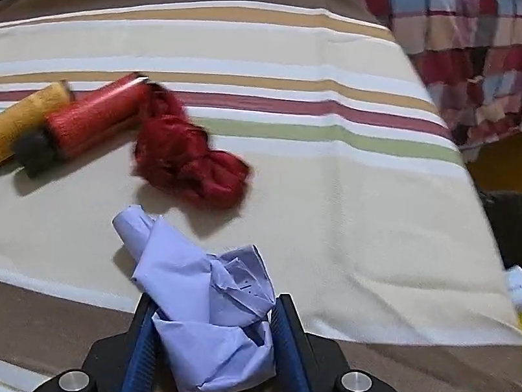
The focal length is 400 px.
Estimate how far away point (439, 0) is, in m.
0.436
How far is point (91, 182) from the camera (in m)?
0.171
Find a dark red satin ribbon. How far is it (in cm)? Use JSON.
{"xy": [175, 159], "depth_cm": 15.7}
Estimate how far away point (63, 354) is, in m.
0.121
